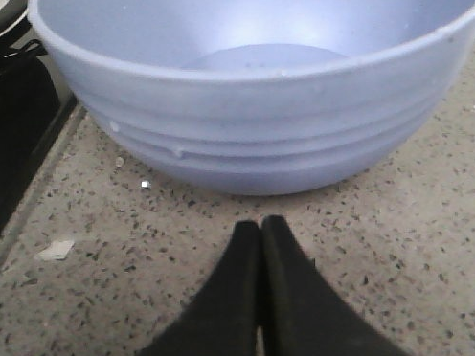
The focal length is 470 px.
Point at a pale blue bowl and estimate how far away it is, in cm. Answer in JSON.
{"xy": [268, 51], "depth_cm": 23.8}
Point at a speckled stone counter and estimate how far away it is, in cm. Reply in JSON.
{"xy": [430, 259], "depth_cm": 15.0}
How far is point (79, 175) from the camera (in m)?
0.19
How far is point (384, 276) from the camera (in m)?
0.15
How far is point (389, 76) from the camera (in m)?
0.11
